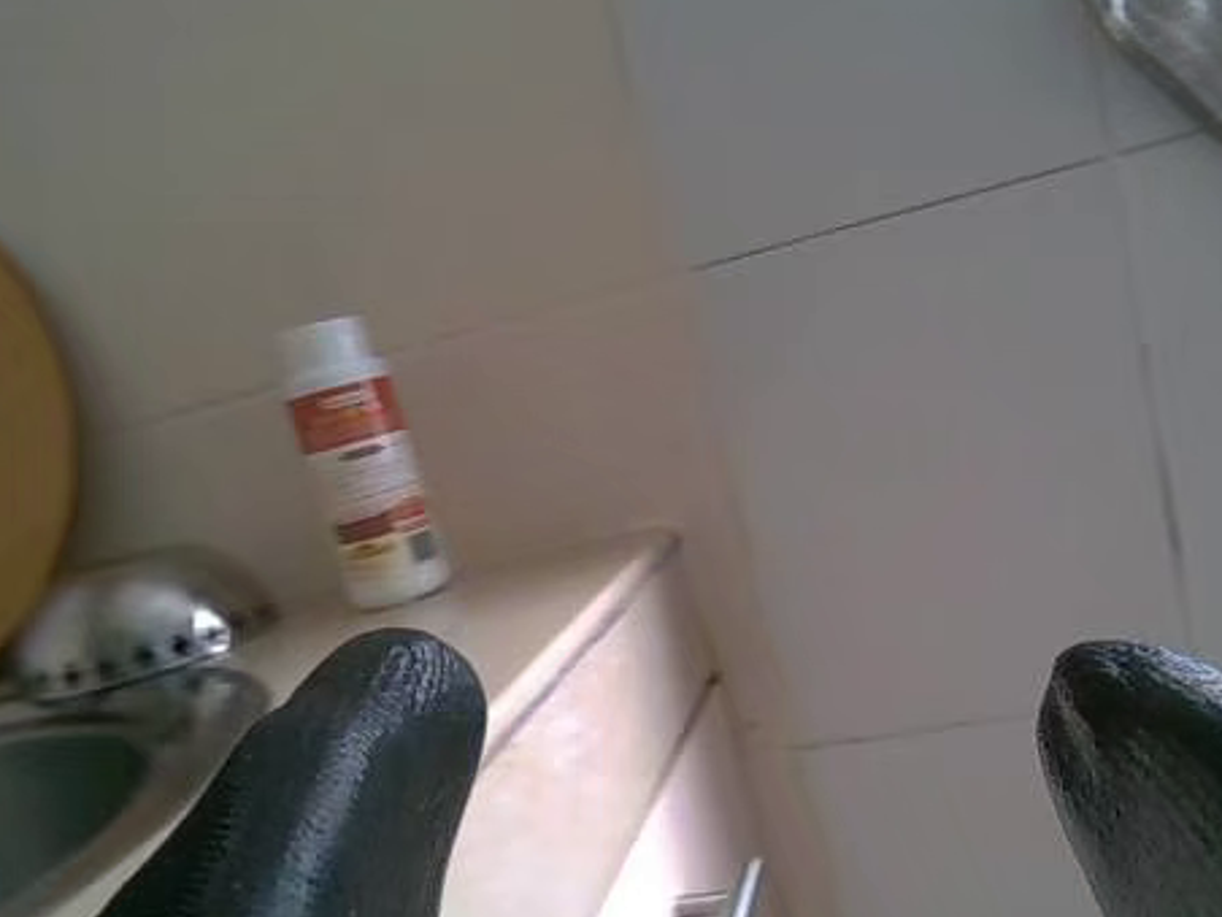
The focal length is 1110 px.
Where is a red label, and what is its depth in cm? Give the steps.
Location: (347, 415)
Edge pixels: (294, 428), (393, 401)
Apparent span = √((393 − 294)² + (428 − 401)²) = 103 px
Physical span ≈ 4.6 cm
Distance = focal length × physical span ÷ apparent span = 1110 × 4.6 ÷ 103 = 49.6 cm
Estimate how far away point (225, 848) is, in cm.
6.5
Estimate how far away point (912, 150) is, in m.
0.491
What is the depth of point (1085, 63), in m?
0.466
